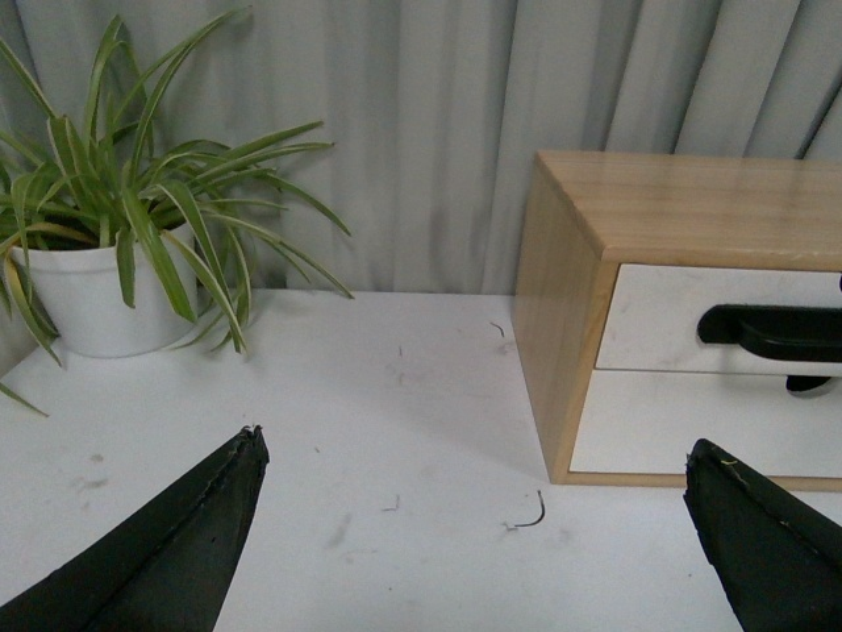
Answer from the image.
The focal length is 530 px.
I'm aiming for the handle seen at (775, 329): left or right from here?
=> Right, I think.
How far ahead of the fingertips is the handle seen at (775, 329), measured along the gripper's pointing direction?
=> 20.6 centimeters or so.
